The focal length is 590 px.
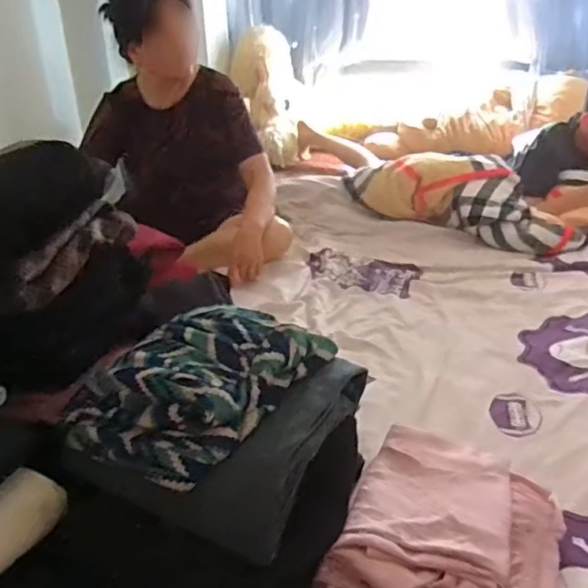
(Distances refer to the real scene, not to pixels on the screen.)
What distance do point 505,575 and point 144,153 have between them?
1349 mm

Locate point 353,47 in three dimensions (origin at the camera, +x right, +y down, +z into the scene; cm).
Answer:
(26.0, -106.7, 264.3)

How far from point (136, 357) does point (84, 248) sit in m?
0.143

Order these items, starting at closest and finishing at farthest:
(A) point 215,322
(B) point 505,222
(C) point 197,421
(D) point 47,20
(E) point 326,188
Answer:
1. (C) point 197,421
2. (A) point 215,322
3. (B) point 505,222
4. (E) point 326,188
5. (D) point 47,20

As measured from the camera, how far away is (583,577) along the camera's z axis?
63.1 centimetres

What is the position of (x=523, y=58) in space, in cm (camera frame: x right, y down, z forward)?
(92.9, -95.0, 242.8)

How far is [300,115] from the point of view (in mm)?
2558

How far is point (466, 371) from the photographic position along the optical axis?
1.018 meters

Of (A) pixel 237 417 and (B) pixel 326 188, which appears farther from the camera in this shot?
(B) pixel 326 188

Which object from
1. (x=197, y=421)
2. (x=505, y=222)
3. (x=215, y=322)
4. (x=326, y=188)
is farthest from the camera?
(x=326, y=188)

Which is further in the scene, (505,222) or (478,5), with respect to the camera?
(478,5)

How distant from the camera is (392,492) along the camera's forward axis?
0.668 m

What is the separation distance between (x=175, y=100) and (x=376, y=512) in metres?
1.247

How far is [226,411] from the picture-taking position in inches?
22.57

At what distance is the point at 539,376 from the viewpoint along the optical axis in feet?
3.275

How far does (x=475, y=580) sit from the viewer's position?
0.566 meters

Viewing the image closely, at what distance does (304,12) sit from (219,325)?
7.580ft

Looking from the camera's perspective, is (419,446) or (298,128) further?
(298,128)

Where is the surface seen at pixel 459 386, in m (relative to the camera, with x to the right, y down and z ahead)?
(0.279, 0.155, 0.981)

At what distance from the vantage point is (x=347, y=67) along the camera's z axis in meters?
2.674

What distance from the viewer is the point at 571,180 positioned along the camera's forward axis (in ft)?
5.129

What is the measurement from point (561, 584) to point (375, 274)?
0.861 meters

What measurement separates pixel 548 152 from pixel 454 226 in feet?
1.143
